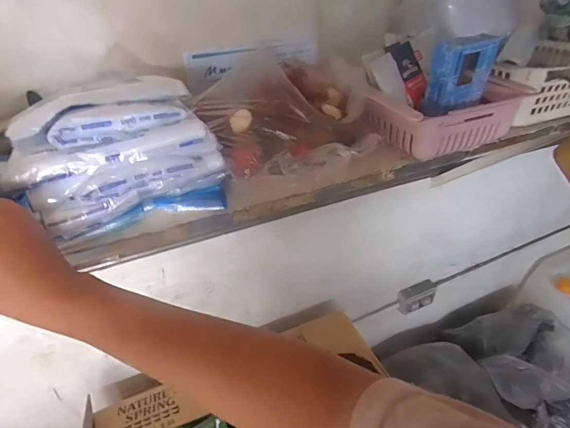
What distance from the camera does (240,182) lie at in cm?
38.1

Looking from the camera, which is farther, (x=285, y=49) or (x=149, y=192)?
(x=285, y=49)

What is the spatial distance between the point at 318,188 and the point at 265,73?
14.8cm

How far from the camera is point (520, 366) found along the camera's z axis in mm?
1151

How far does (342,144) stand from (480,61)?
7.55 inches

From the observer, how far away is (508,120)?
49.2cm

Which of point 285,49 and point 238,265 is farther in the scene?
point 238,265

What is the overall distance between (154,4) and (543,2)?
1.845 ft

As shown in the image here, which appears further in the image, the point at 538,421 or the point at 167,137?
the point at 538,421

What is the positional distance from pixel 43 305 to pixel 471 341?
1352 mm

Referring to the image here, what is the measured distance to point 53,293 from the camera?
10.00 inches

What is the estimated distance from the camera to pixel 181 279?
0.79 m

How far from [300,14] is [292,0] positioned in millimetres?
27

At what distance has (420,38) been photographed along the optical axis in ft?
1.63

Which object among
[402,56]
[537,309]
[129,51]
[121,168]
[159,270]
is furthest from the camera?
[537,309]

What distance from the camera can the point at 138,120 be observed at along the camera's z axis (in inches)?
13.25

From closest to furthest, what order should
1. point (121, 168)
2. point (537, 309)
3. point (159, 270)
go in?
1. point (121, 168)
2. point (159, 270)
3. point (537, 309)

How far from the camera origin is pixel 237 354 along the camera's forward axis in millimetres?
277

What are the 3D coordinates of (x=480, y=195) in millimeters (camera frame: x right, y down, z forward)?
(647, -60, 1226)

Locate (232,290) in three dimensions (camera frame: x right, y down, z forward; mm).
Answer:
(-123, 180, 866)

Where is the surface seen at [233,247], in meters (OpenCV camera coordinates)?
(-0.113, 0.074, 0.816)

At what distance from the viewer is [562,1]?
20.09 inches

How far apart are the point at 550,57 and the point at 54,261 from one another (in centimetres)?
79.3
